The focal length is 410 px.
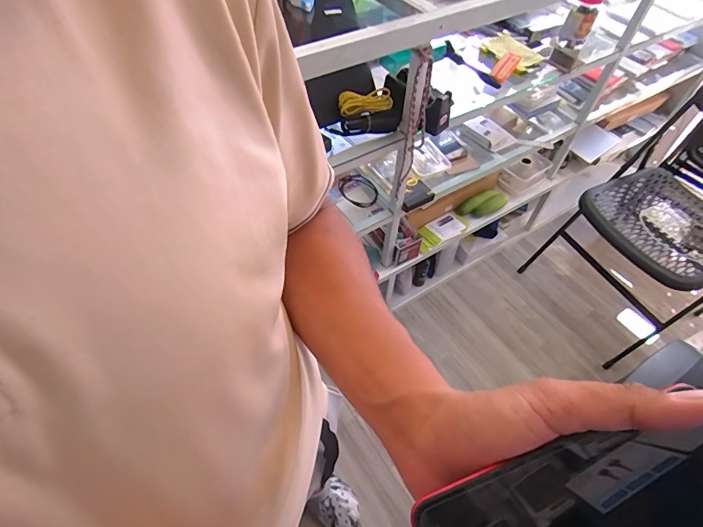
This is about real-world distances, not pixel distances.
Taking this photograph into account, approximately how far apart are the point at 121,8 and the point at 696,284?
1421 millimetres

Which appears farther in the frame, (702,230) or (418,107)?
(702,230)

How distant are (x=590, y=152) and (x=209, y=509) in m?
1.67

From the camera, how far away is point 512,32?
1.10 meters

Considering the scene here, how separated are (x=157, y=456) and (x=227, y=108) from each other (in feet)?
0.51

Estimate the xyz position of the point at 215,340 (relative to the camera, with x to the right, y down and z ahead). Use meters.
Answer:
(-0.059, 0.034, 0.177)

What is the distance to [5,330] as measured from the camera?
0.12 metres

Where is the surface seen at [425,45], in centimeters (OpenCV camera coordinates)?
(12.9, -38.0, 70.8)

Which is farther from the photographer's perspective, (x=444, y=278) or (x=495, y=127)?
(x=444, y=278)

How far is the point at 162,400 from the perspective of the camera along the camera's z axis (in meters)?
0.16

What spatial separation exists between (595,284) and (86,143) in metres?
1.83

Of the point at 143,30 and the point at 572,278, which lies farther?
the point at 572,278

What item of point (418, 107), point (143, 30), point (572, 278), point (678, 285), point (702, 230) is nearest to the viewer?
point (143, 30)

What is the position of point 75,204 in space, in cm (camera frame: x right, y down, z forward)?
(-9.1, -1.9, 13.4)

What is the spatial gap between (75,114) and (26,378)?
0.09 m

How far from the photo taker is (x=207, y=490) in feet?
0.67

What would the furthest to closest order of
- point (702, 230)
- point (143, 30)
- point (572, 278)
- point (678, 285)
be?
point (572, 278), point (702, 230), point (678, 285), point (143, 30)

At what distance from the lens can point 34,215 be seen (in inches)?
4.95

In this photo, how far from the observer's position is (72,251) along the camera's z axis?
13.3 cm

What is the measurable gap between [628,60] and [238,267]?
5.662 ft

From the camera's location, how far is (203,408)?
0.18 metres

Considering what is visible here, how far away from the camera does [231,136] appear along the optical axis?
0.19 metres

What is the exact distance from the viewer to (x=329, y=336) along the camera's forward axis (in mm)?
293
